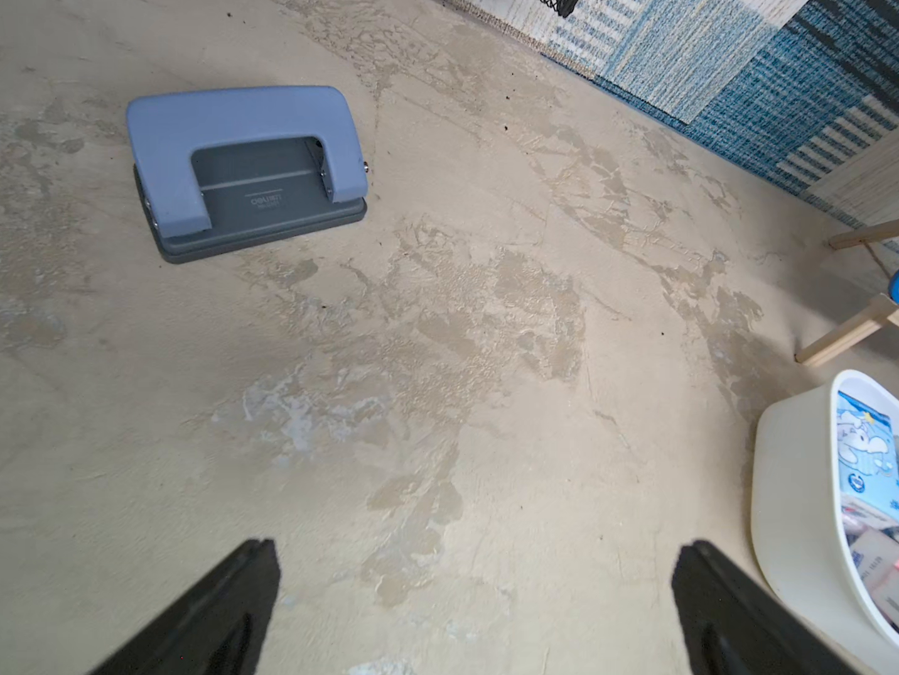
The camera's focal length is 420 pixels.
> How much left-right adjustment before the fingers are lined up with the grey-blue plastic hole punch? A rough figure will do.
Left 12 cm.
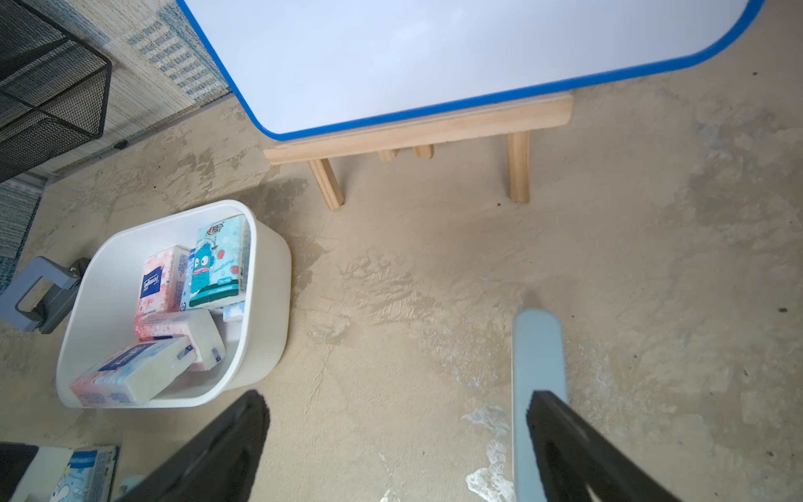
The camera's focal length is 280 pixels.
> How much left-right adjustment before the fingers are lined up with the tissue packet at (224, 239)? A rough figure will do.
Left 16 cm.
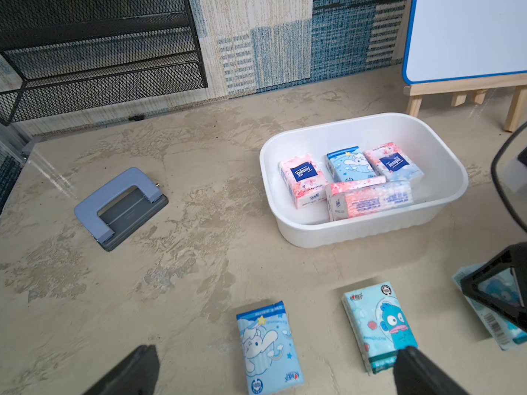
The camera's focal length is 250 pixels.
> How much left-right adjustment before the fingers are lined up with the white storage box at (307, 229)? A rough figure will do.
Right 3 cm.
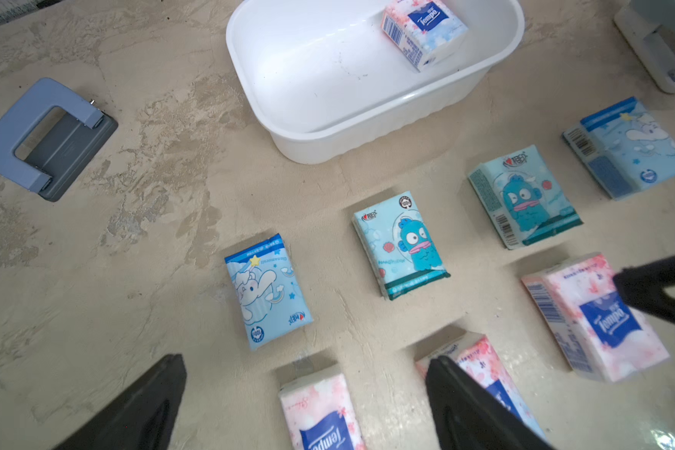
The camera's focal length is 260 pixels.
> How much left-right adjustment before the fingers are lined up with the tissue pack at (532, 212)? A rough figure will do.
Right 18 cm.
